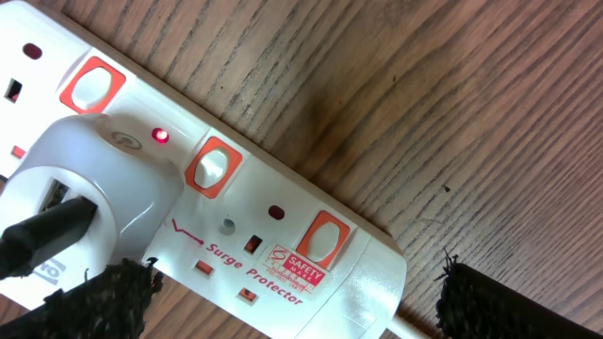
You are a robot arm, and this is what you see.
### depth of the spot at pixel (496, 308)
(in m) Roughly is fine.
Estimated at 0.07 m.

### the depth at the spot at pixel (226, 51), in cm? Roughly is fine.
13 cm from the camera.

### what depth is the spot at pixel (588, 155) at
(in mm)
Somewhere near 139 mm.

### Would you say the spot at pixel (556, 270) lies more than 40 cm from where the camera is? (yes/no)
No.

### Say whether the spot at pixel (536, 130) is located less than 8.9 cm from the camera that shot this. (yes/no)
No.

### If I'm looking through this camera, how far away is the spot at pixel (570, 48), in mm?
The depth is 128 mm.

